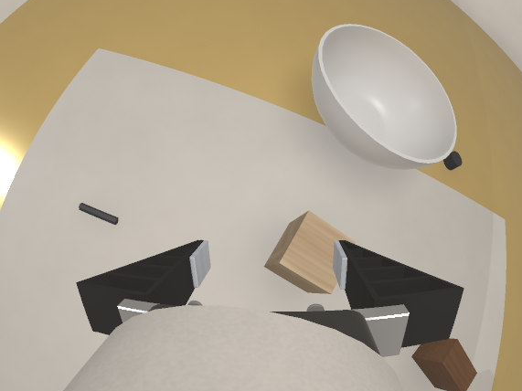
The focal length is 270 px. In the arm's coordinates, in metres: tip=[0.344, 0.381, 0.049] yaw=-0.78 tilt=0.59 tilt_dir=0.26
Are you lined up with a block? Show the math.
Block: at (307, 254)
Going straight down, the gripper lands at: (251, 262)
Error right in the image ≈ 0.026 m
Error up in the image ≈ 0.003 m
Image right, in the arm's axes = (cos(yaw), sin(yaw)) = (cos(-0.78), sin(-0.78)) = (0.711, -0.703)
Image up, in the arm's axes = (-sin(yaw), cos(yaw)) = (0.703, 0.711)
Move = error right · image right + error up · image up = 0.026 · (0.711, -0.703) + 0.003 · (0.703, 0.711) = (0.021, -0.016) m
New position = tip + move = (0.344, 0.381) + (0.021, -0.016) = (0.365, 0.365) m
Length of the move = √(0.021² + (-0.016)²) = 0.026 m
Lined up (within 0.02 m)? 0.026 ≥ 0.02, so no
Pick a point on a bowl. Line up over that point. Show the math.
Bowl: at (381, 99)
Going straight down, the gripper lands at: (251, 262)
Error right in the image ≈ 0.132 m
Error up in the image ≈ 0.172 m
Image right, in the arm's axes = (cos(yaw), sin(yaw)) = (cos(-0.78), sin(-0.78)) = (0.711, -0.703)
Image up, in the arm's axes = (-sin(yaw), cos(yaw)) = (0.703, 0.711)
Move = error right · image right + error up · image up = 0.132 · (0.711, -0.703) + 0.172 · (0.703, 0.711) = (0.215, 0.029) m
New position = tip + move = (0.344, 0.381) + (0.215, 0.029) = (0.559, 0.410) m
Length of the move = √(0.215² + 0.029²) = 0.217 m
Lined up before moving (within 0.02 m)? 0.217 ≥ 0.02, so no
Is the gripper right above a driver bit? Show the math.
Driver bit: at (98, 214)
Going straight down, the gripper lands at: (251, 262)
Error right in the image ≈ -0.112 m
Error up in the image ≈ 0.023 m
Image right, in the arm's axes = (cos(yaw), sin(yaw)) = (cos(-0.78), sin(-0.78)) = (0.711, -0.703)
Image up, in the arm's axes = (-sin(yaw), cos(yaw)) = (0.703, 0.711)
Move = error right · image right + error up · image up = -0.112 · (0.711, -0.703) + 0.023 · (0.703, 0.711) = (-0.063, 0.095) m
New position = tip + move = (0.344, 0.381) + (-0.063, 0.095) = (0.281, 0.476) m
Length of the move = √((-0.063)² + 0.095²) = 0.114 m
Lined up (within 0.02 m)? 0.114 ≥ 0.02, so no
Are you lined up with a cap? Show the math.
Cap: at (452, 161)
Going straight down, the gripper lands at: (251, 262)
Error right in the image ≈ 0.227 m
Error up in the image ≈ 0.112 m
Image right, in the arm's axes = (cos(yaw), sin(yaw)) = (cos(-0.78), sin(-0.78)) = (0.711, -0.703)
Image up, in the arm's axes = (-sin(yaw), cos(yaw)) = (0.703, 0.711)
Move = error right · image right + error up · image up = 0.227 · (0.711, -0.703) + 0.112 · (0.703, 0.711) = (0.240, -0.080) m
New position = tip + move = (0.344, 0.381) + (0.240, -0.080) = (0.584, 0.301) m
Length of the move = √(0.240² + (-0.080)²) = 0.253 m
Lined up (within 0.02 m)? 0.253 ≥ 0.02, so no
